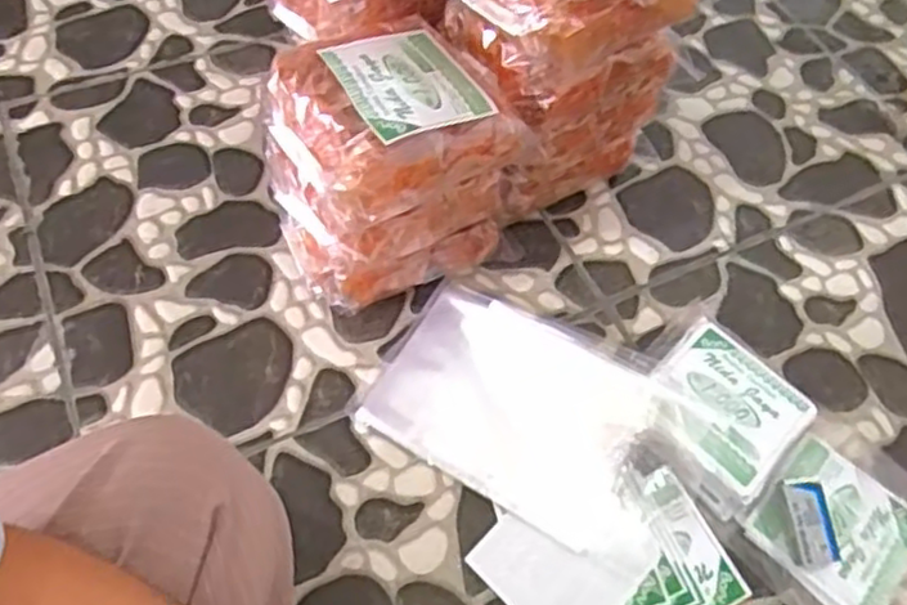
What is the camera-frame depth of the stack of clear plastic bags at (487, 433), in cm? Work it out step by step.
Opposite edges: (376, 378), (629, 526)
Real span parallel to the image plane ≈ 21.4 cm
Span in pixels = √((629 − 376)² + (526 − 378)²) = 293 px
Focal length ≈ 810 px
Depth = focal length × real span ÷ span in pixels = 810 × 21.4 ÷ 293 = 59.2 cm
